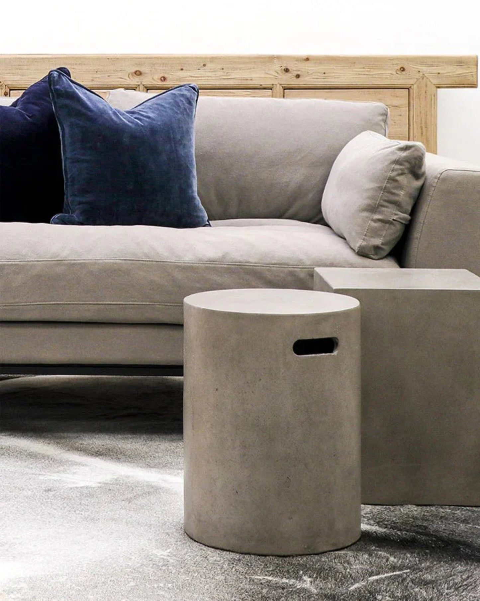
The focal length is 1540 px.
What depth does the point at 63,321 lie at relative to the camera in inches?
155

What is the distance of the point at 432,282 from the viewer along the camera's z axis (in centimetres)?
323

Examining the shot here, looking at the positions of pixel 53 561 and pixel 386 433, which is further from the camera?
pixel 386 433

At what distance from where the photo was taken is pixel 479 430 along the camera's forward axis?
310 cm

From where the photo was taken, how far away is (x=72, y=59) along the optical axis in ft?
25.4

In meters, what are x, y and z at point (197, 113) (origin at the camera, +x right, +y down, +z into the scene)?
(-0.15, -0.65, 5.37)

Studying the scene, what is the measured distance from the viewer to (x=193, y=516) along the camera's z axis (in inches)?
108

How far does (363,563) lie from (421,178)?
166 cm

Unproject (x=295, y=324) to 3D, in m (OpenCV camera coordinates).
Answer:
(0.09, 0.04, 2.61)

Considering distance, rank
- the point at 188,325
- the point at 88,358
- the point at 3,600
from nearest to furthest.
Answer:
the point at 3,600
the point at 188,325
the point at 88,358

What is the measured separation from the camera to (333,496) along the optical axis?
2.65 meters

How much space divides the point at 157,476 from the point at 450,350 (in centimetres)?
74

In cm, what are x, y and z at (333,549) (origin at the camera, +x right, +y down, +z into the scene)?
(16, 43, 265)

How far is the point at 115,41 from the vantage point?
8.65 metres

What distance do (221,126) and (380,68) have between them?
2.67m

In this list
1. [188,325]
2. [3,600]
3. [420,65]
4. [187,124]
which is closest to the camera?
[3,600]

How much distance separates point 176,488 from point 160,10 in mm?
5744

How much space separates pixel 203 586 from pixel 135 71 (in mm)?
5600

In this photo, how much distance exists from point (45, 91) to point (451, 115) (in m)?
4.23

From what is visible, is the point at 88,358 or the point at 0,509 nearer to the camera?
the point at 0,509

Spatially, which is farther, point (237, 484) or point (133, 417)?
point (133, 417)

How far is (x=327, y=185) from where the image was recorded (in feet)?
16.5

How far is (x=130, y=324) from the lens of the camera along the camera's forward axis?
3.95 m
